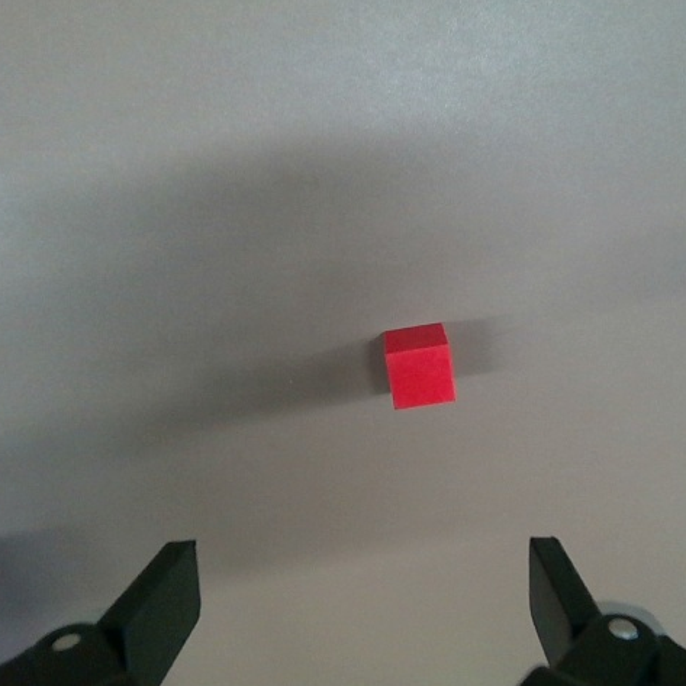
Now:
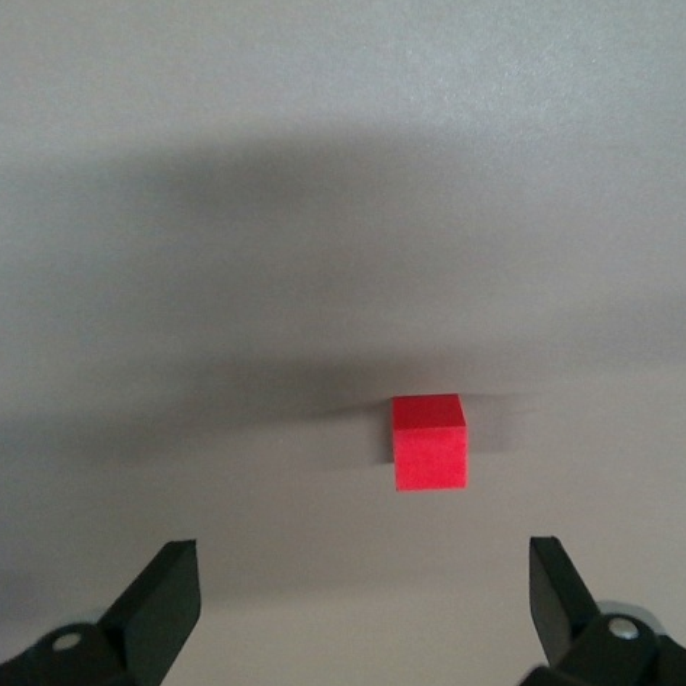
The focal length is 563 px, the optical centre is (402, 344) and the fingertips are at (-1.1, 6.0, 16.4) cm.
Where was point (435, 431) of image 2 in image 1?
[422, 351]
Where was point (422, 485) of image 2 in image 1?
[416, 402]
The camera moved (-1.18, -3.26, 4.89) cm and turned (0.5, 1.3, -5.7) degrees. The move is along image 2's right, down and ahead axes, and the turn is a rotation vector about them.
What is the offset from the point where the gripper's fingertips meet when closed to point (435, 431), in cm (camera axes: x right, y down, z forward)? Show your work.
In image 1: (422, 351)
Lens distortion: small
With the camera's turn undone = (422, 351) rotated by (-0.5, -1.3, 5.7) degrees = (408, 357)
Disparity in y = 357 - 431 = -74 px
Pixels from centre = 357 - 344 = 13 px
Depth = (focal length · move down - pixels from centre · move ahead) / disparity = (563 · (-3.26) - 13 · 4.89) / (-74) = (-1835.38 - 63.57) / (-74) = -1898.95 / (-74) = 25.7 cm
Right of the camera = (x - centre x) · depth / focal length = (435 - 402) · 25.7 / 563 = 1.5 cm
Down from the camera = (y - centre y) · depth / focal length = (431 - 344) · 25.7 / 563 = 4.0 cm
Offset = (right, down, depth) - fingertips = (1.5, 4.0, 25.7) - (-1.1, 6.0, 16.4) = (2.6, -2.0, 9.3) cm
Would the fingertips close on that exact spot? no
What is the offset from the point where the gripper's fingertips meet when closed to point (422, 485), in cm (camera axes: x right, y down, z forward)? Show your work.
In image 1: (416, 402)
Lens distortion: small
With the camera's turn undone = (416, 402) rotated by (-0.5, -1.3, 5.7) degrees = (397, 407)
Disparity in y = 407 - 485 = -78 px
Pixels from centre = 407 - 344 = 63 px
Depth = (focal length · move down - pixels from centre · move ahead) / disparity = (563 · (-3.26) - 63 · 4.89) / (-78) = (-1835.38 - 308.07) / (-78) = -2143.45 / (-78) = 27.5 cm
Right of the camera = (x - centre x) · depth / focal length = (422 - 402) · 27.5 / 563 = 1.0 cm
Down from the camera = (y - centre y) · depth / focal length = (485 - 344) · 27.5 / 563 = 6.9 cm
Offset = (right, down, depth) - fingertips = (1.0, 6.9, 27.5) - (-1.1, 6.0, 16.4) = (2.1, 0.9, 11.1) cm
Would the fingertips close on that exact spot? no
